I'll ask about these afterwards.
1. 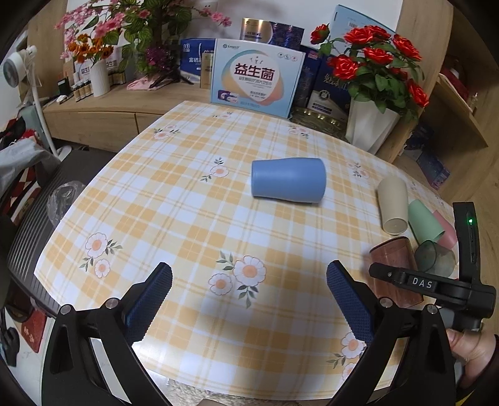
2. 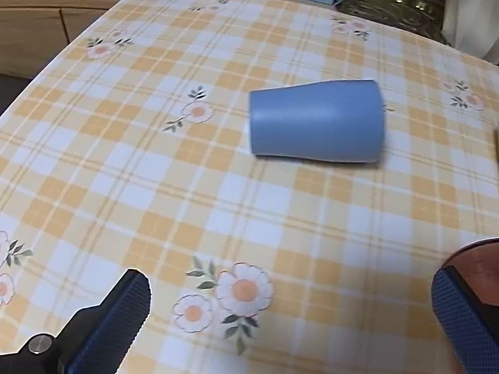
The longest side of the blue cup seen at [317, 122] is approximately 11 cm.
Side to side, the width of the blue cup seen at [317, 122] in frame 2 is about 6 cm.
